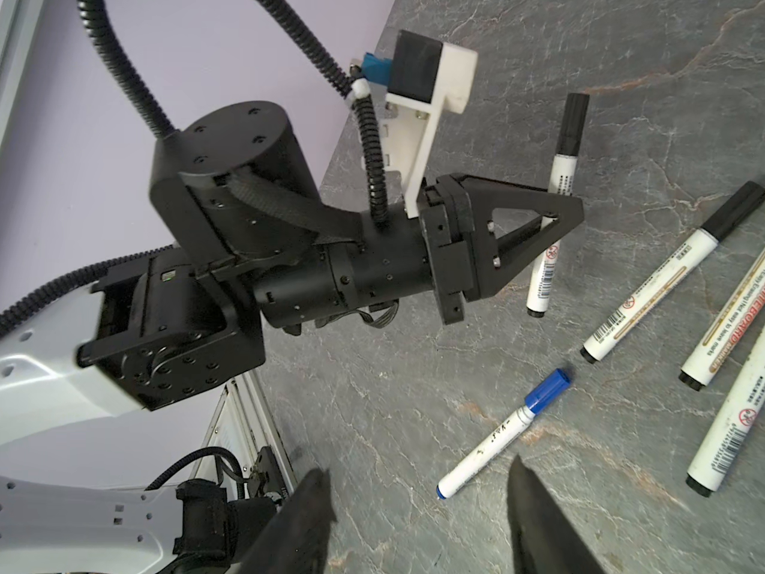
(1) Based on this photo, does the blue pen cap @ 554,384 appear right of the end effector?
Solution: yes
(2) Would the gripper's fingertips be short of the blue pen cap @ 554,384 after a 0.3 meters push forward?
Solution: no
